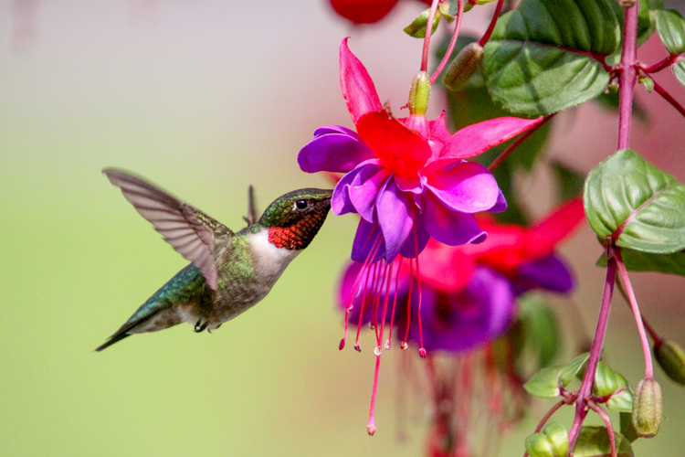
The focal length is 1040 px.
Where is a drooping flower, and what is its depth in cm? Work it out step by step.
Location: (405, 170)
Opposite edges: (321, 128), (500, 210)
Size in pixels = sqrt((500 - 321)^2 + (210 - 128)^2) = 197 px
Actual size ≈ 4.8 cm
Distance from the camera = focal length * actual size / size in pixels = 1040 * 4.8 / 197 = 25.3 cm
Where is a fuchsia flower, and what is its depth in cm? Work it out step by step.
Location: (461, 288)
Opposite edges: (346, 326), (584, 217)
Size in pixels = sqrt((584 - 346)^2 + (326 - 217)^2) = 262 px
Actual size ≈ 9.0 cm
Distance from the camera = focal length * actual size / size in pixels = 1040 * 9.0 / 262 = 35.7 cm
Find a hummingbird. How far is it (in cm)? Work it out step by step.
Location: (217, 254)
Opposite edges: (95, 349), (327, 214)
Size in pixels = sqrt((327 - 95)^2 + (349 - 214)^2) = 268 px
Actual size ≈ 8.2 cm
Distance from the camera = focal length * actual size / size in pixels = 1040 * 8.2 / 268 = 31.8 cm
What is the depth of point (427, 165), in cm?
25.5
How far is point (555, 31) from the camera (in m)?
0.292
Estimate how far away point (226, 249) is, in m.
0.326
